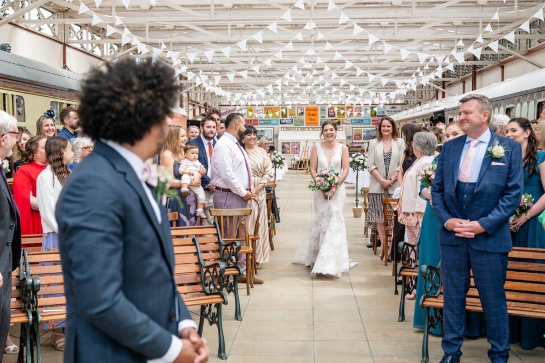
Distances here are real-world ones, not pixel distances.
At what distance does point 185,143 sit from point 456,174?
12.8 ft

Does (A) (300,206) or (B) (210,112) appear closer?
(B) (210,112)

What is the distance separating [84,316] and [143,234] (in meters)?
0.26

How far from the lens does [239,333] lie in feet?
14.4

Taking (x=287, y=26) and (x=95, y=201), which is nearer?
(x=95, y=201)

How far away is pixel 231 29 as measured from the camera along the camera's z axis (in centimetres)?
1729

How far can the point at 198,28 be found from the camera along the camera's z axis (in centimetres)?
1480

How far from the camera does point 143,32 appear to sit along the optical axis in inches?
766

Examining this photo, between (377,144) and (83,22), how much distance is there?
31.4 ft

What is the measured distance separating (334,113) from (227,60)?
1744 cm

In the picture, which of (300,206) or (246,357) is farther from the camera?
(300,206)

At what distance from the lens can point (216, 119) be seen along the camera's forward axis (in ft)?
23.6

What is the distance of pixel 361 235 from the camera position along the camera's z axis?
9.23 m

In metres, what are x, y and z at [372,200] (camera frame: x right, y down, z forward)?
(1.39, 0.26, 7.15)

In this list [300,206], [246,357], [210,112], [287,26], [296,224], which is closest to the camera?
[246,357]

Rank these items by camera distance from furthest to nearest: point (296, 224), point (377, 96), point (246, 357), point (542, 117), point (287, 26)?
point (377, 96) → point (287, 26) → point (296, 224) → point (542, 117) → point (246, 357)

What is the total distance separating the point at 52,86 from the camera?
9.22 m

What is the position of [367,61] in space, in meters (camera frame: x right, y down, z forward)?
(4.13, -5.23, 22.56)

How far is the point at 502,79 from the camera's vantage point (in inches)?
850

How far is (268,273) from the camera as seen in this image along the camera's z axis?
21.3 ft

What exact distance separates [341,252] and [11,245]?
3.82 metres

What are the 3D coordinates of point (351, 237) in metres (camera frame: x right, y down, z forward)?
(1.38, 0.97, 9.05)

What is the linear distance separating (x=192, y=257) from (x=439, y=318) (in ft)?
6.41
